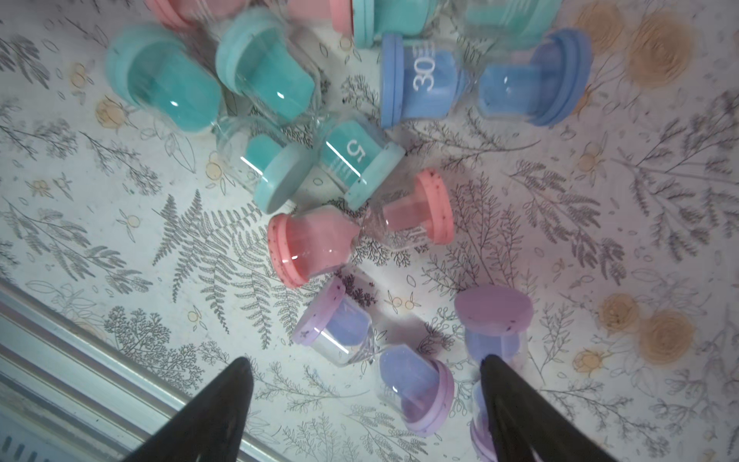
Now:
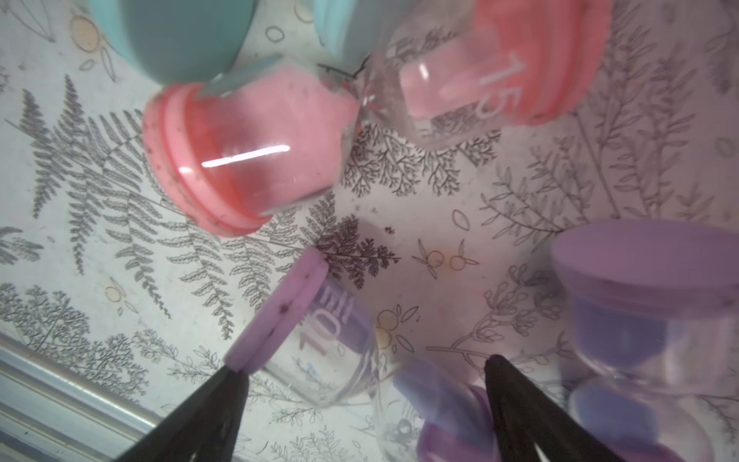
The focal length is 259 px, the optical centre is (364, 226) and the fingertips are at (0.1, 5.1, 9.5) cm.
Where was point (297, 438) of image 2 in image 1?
[302, 422]
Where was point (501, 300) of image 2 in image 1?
[434, 328]
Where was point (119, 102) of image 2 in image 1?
[224, 206]
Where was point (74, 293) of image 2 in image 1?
[165, 315]
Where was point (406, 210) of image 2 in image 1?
[381, 274]
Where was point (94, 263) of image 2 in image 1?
[184, 295]
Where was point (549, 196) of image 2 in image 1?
[457, 271]
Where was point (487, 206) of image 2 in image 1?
[425, 274]
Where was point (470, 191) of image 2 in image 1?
[416, 265]
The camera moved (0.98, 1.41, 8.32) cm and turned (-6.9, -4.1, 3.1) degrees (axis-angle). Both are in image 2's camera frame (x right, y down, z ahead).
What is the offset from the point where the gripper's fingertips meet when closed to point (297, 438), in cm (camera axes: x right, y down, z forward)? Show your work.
In image 1: (302, 422)
Lens distortion: small
Corrected for the turn = (302, 422) rotated by (6.9, 4.1, -3.1) degrees = (334, 377)
Shift in y = 377 - 438 = -61 px
Pixels from centre = 377 - 226 = 151 px
Depth = (focal length · move down - pixels from centre · move ahead) / shift = (259 · 1.41 - 151 · 8.32) / (-61) = (365.19 - 1256.32) / (-61) = -891.13 / (-61) = 14.6 cm
Right of the camera ≈ -3.8 cm
Down from the camera ≈ 11.1 cm
From the fingertips = (right, down, depth) - fingertips = (-3.8, 11.1, 14.6) - (0.1, 5.1, 9.5) = (-3.9, 6.0, 5.1) cm
Between the fingers? no
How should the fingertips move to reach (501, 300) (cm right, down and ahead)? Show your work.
In image 1: (434, 328)
Lens distortion: small
Corrected for the turn = (434, 328) rotated by (6.9, 4.1, -3.1) degrees = (456, 291)
Shift in x = 456 - 501 = -45 px
Pixels from centre = 456 - 364 = 92 px
Depth = (focal length · move right - pixels from centre · move ahead) / shift = (259 · 0.98 - 92 · 8.32) / (-45) = (253.82 - 765.44) / (-45) = -511.62 / (-45) = 11.4 cm
Right of the camera ≈ 6.0 cm
Down from the camera ≈ 3.0 cm
From the fingertips = (right, down, depth) - fingertips = (6.0, 3.0, 11.4) - (0.1, 5.1, 9.5) = (5.9, -2.1, 1.9) cm
Between the fingers? no
